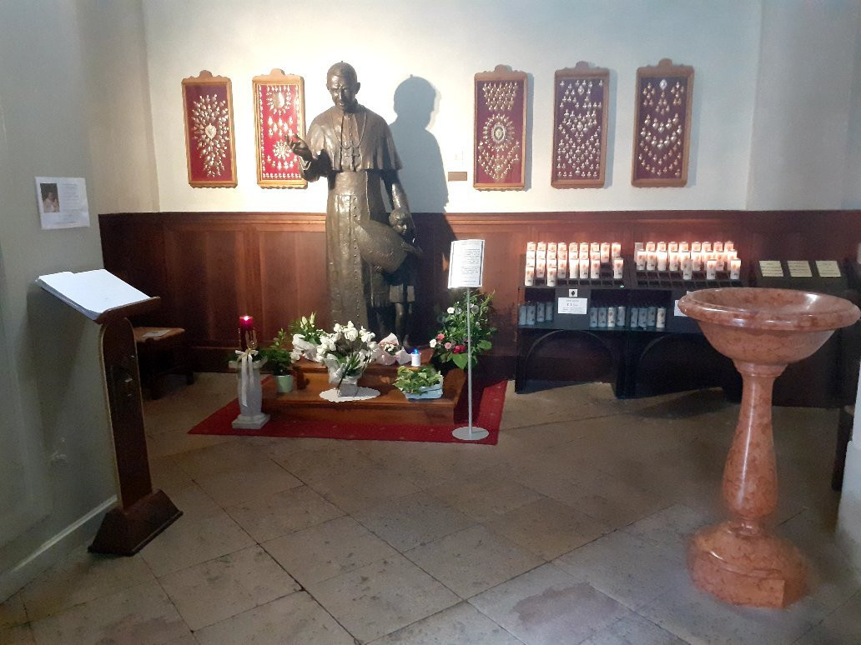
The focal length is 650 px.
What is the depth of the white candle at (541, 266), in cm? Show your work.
Opposite edges: (541, 249), (540, 279)
Physical size ≈ 23.6 cm
Size in the image = √((541 - 540)² + (279 - 249)²) = 30 px
Distance = focal length × physical size / size in the image = 650 × 23.6 / 30 = 511.3 cm
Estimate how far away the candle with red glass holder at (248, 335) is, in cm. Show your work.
Opposite edges: (246, 315), (249, 350)
Physical size ≈ 24.9 cm
Size in the image = √((249 - 246)² + (350 - 315)²) = 35 px
Distance = focal length × physical size / size in the image = 650 × 24.9 / 35 = 462.4 cm
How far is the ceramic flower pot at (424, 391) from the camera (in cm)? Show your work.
Opposite edges: (403, 394), (443, 384)
Physical size ≈ 28.6 cm
Size in the image = √((443 - 403)² + (394 - 384)²) = 41 px
Distance = focal length × physical size / size in the image = 650 × 28.6 / 41 = 453.4 cm
